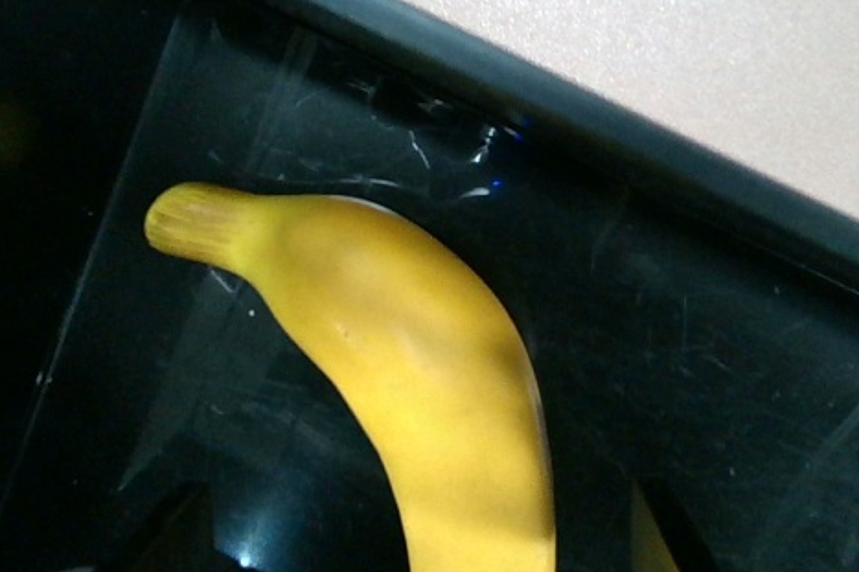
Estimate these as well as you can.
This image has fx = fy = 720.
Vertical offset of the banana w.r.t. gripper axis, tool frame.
Looks like 0.042 m up.
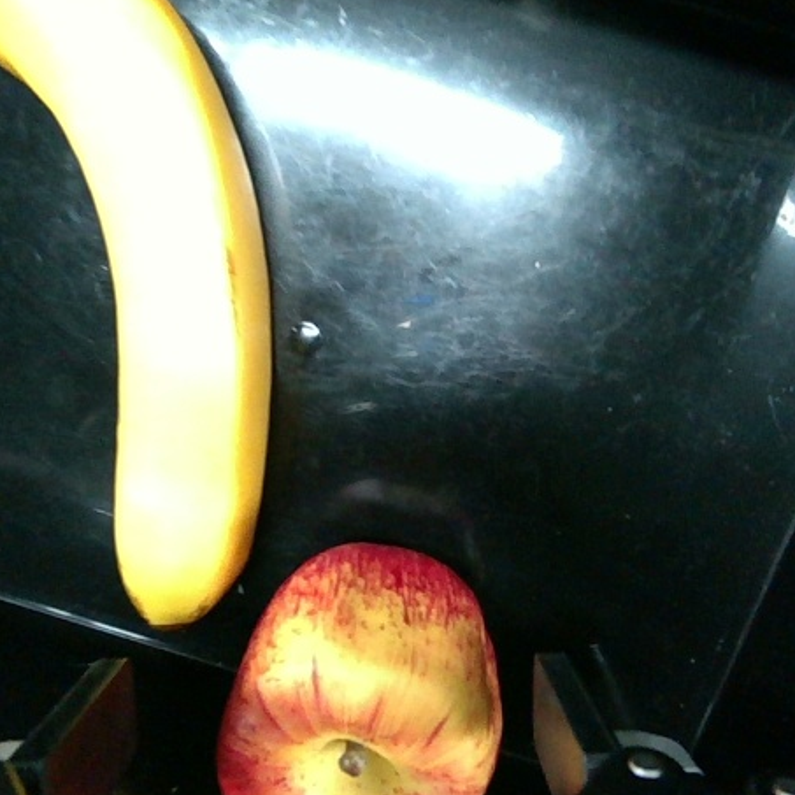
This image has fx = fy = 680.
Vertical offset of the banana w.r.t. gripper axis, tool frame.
Looks like 0.142 m up.
